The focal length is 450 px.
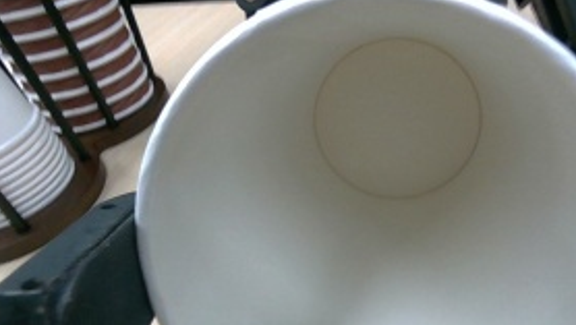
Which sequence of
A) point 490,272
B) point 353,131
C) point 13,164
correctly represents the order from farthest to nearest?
point 13,164 → point 353,131 → point 490,272

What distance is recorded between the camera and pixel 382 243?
0.10 metres

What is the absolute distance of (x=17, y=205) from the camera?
0.872 ft

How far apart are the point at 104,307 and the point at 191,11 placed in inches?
20.19

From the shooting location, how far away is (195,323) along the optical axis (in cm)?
7.7

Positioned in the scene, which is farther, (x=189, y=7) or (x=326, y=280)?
(x=189, y=7)

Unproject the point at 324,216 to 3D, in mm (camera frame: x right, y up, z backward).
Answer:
(9, -13, -105)

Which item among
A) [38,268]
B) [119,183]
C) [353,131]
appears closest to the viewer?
[38,268]

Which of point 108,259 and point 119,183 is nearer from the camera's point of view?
point 108,259

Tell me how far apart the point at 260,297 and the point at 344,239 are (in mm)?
26

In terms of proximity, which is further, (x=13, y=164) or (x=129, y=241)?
(x=13, y=164)

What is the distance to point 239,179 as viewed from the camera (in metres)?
0.09

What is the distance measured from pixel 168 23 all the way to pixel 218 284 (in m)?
0.48

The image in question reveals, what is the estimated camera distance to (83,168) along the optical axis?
0.991 feet

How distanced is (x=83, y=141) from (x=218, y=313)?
286 mm

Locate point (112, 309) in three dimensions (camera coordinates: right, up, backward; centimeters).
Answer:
(-2.6, -2.2, -6.9)

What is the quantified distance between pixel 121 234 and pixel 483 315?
64mm

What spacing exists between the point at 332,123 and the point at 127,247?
5.7cm

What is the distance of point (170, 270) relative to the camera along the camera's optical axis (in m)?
0.08

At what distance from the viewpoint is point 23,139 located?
0.862 ft

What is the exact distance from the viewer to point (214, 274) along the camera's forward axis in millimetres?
83

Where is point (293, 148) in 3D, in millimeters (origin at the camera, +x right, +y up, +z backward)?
(1, 3, -102)

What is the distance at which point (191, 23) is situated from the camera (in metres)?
0.50
